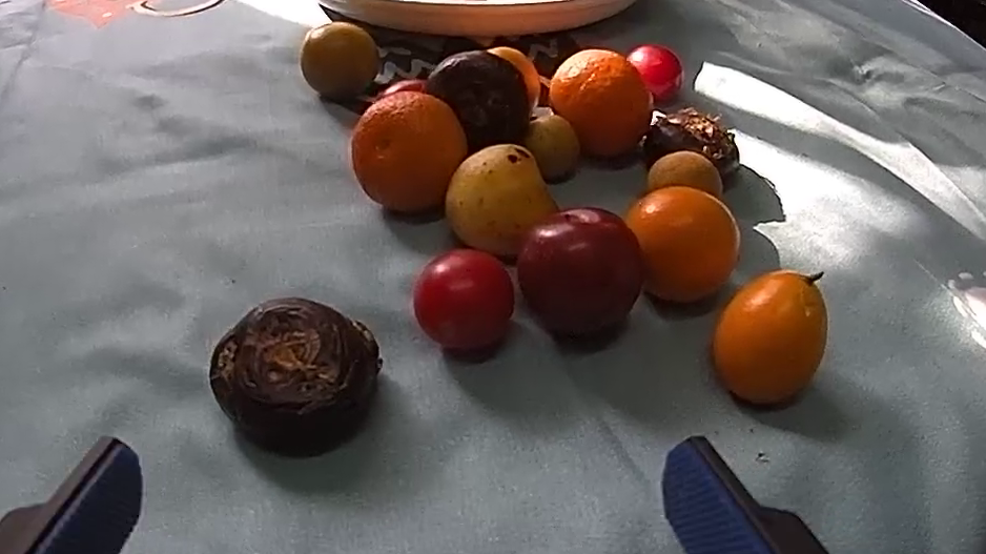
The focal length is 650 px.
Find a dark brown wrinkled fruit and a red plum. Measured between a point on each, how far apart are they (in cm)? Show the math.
Dark brown wrinkled fruit: pixel (295, 374), depth ≈ 16.8 cm
Red plum: pixel (464, 301), depth ≈ 18.4 cm
Difference in the image plane ≈ 4.9 cm
Depth difference = 18.4 - 16.8 = 1.6 cm
Distance = √(difference in the image plane² + depth difference²) = √(4.9² + 1.6²) = 5.2 cm
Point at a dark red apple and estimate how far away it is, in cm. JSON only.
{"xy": [579, 271], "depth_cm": 18.0}
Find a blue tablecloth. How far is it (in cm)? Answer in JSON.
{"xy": [64, 243], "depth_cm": 24.5}
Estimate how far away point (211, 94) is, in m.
0.33
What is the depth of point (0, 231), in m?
0.25
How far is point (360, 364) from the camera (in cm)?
17.4
